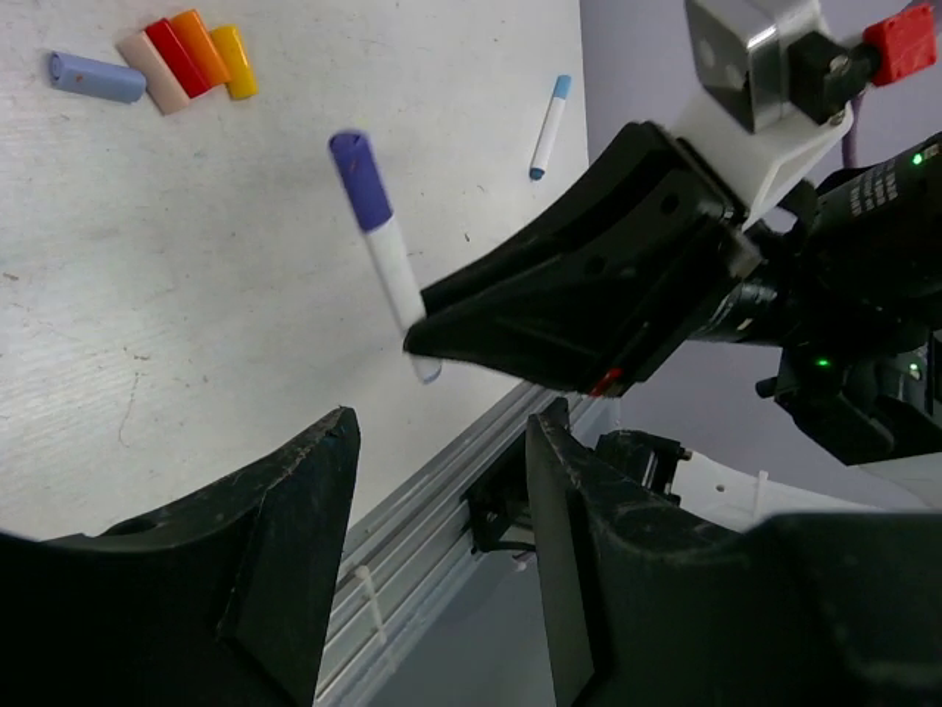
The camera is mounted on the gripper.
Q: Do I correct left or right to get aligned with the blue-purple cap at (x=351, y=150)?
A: Confirmed: left.
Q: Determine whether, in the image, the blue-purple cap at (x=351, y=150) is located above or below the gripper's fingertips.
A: In the image, the blue-purple cap at (x=351, y=150) is above the gripper's fingertips.
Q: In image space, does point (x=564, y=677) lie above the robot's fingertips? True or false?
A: False.
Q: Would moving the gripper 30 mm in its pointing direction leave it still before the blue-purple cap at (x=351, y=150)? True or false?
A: True.
